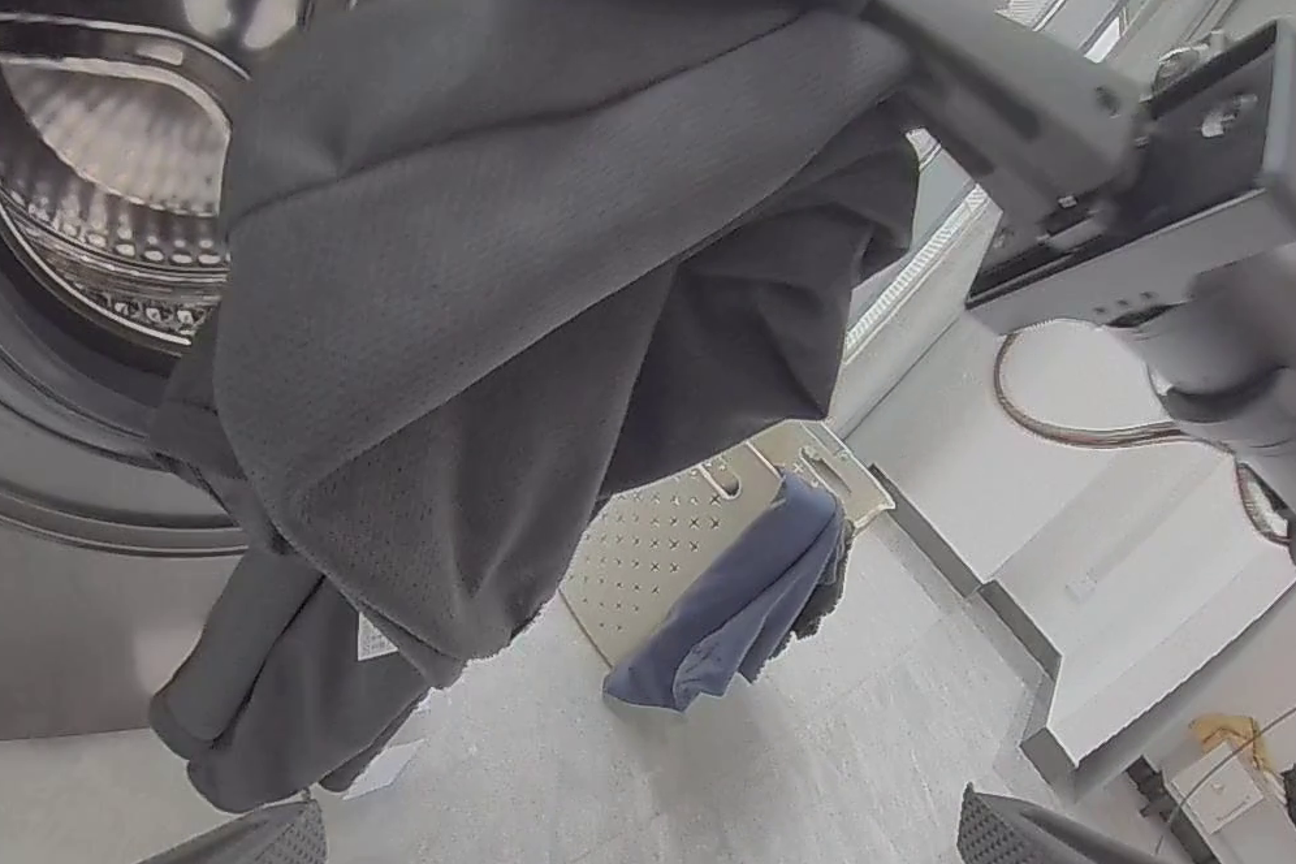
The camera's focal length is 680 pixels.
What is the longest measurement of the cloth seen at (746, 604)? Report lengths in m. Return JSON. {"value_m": 0.317}
